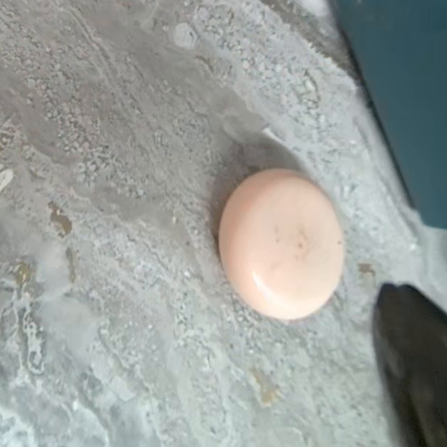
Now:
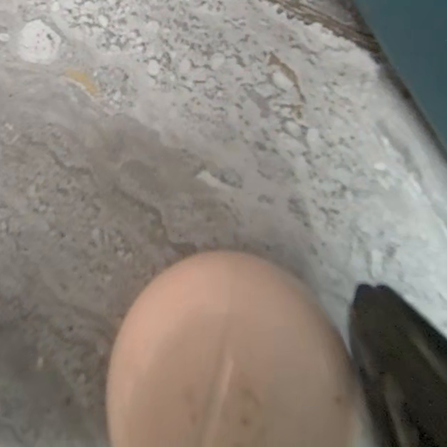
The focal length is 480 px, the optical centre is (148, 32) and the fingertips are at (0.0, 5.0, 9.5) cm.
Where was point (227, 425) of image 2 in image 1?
[293, 247]
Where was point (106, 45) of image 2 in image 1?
[221, 46]
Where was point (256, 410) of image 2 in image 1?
[305, 242]
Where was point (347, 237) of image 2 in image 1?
[333, 176]
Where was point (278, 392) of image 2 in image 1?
[314, 234]
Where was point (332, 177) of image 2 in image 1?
[329, 143]
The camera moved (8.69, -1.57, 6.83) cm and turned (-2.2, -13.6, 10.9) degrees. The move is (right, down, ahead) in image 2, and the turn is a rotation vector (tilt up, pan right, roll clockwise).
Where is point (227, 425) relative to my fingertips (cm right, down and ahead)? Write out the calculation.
Match in image 1: (293, 247)
Lens distortion: small
Corrected for the turn = (293, 247) rotated by (2.2, 13.6, -10.9) degrees = (468, 204)
Parallax in x = 468 − 227 = 241 px
Pixels from centre = 468 − 148 = 320 px
Depth = (focal length × move right − pixels from centre × move ahead) / parallax = (480 × 8.69 − 320 × 6.83) / 241 = (4171.2 − 2185.6) / 241 = 1985.6 / 241 = 8.2 cm
Right of the camera ≈ 1.4 cm
Down from the camera ≈ 6.3 cm
From the fingertips = (right, down, depth) − fingertips = (1.4, 6.3, 8.2) − (0.0, 5.0, 9.5) = (1.4, 1.3, -1.3) cm
Is that point where the fingertips would close? yes
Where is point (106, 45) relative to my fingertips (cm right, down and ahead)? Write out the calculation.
Match in image 1: (221, 46)
Lens distortion: small
Corrected for the turn = (221, 46) rotated by (2.2, 13.6, -10.9) degrees = (343, 2)
Parallax in x = 343 − 106 = 237 px
Pixels from centre = 343 − 148 = 195 px
Depth = (focal length × move right − pixels from centre × move ahead) / parallax = (480 × 8.69 − 195 × 6.83) / 237 = (4171.2 − 1331.85) / 237 = 2839.35 / 237 = 12.0 cm
Right of the camera = (x − centre x) × depth / focal length = (106 − 148) × 12.0 / 480 = -1.1 cm
Down from the camera = (y − centre y) × depth / focal length = (45 − 32) × 12.0 / 480 = 0.3 cm
From the fingertips = (right, down, depth) − fingertips = (-1.1, 0.3, 12.0) − (0.0, 5.0, 9.5) = (-1.1, -4.7, 2.5) cm
Is that point where the fingertips would close? no
